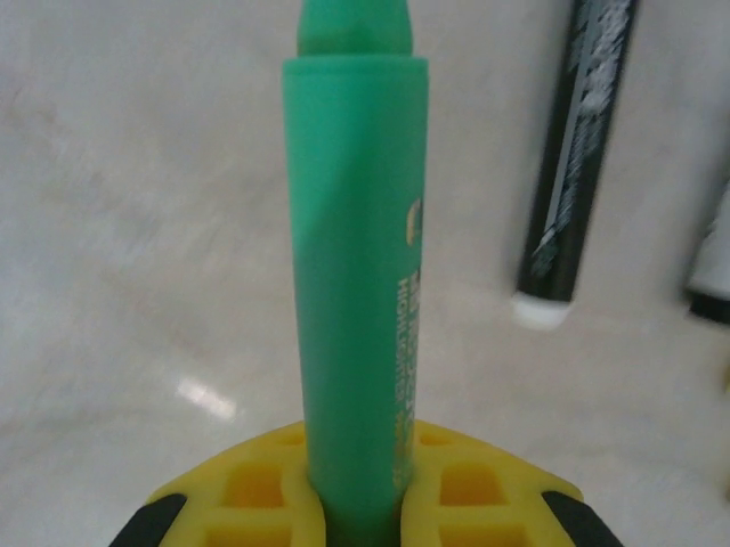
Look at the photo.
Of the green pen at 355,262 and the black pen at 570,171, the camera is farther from the black pen.
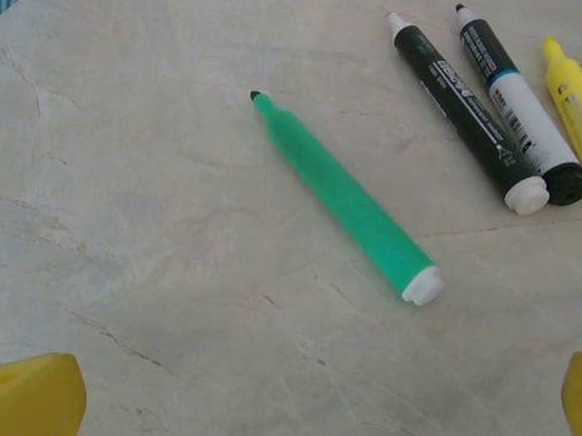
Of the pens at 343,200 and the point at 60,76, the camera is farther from the point at 60,76.
